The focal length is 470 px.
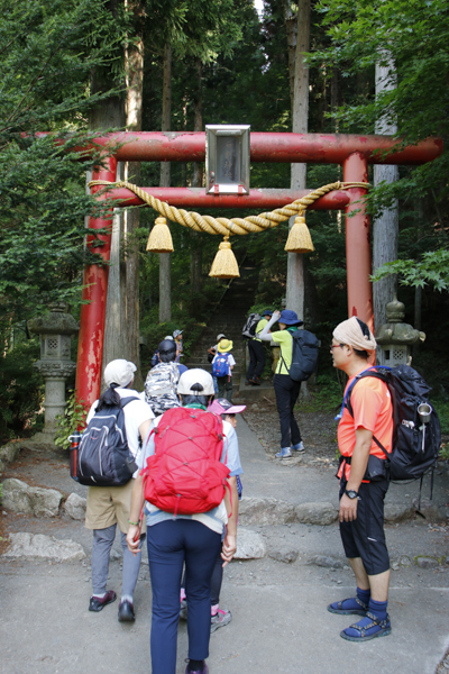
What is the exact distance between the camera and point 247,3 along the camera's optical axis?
19750 millimetres

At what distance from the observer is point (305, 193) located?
6.59 metres

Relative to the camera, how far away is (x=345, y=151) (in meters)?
6.24

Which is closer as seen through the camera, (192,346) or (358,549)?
(358,549)

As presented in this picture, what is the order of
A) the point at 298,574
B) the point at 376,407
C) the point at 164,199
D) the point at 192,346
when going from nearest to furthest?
the point at 376,407 < the point at 298,574 < the point at 164,199 < the point at 192,346

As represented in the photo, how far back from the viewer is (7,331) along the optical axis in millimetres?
6664

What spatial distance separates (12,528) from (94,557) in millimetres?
1640

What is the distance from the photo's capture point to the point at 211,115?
20906 millimetres

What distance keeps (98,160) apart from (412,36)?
370 centimetres

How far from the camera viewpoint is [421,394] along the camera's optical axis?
2.91 metres

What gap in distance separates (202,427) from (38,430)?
6.17 m

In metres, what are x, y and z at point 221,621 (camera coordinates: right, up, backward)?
(-0.02, -1.78, -2.94)

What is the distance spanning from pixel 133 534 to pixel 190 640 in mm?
577

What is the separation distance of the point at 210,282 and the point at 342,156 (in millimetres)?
16882

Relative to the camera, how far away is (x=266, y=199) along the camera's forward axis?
658 centimetres

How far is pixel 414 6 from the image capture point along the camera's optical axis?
4.33m

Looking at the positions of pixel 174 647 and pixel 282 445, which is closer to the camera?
pixel 174 647

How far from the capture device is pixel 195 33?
8789mm

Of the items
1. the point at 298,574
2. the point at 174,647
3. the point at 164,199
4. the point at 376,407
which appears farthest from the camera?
the point at 164,199

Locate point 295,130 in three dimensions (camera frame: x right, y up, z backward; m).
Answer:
(1.61, 4.65, -10.63)

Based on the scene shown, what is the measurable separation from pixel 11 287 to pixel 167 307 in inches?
440

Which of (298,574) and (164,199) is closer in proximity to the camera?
(298,574)

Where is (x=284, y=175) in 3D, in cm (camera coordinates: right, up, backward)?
(192, 515, -1503)
